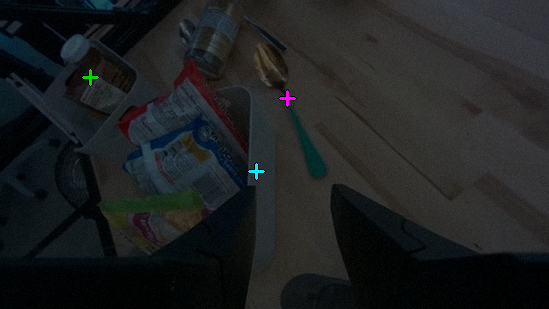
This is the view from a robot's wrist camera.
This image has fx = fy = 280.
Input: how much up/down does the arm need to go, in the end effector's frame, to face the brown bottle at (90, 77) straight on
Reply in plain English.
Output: Around 2.0 centimetres up, I think.
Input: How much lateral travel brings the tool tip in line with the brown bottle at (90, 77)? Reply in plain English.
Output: Best guess: 25.1 centimetres to the left.
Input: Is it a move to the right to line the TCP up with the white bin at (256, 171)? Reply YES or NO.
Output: NO
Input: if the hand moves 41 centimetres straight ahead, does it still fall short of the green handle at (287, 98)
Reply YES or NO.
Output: NO
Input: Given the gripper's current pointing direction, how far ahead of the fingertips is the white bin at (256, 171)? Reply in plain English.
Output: Still 15.4 centimetres.
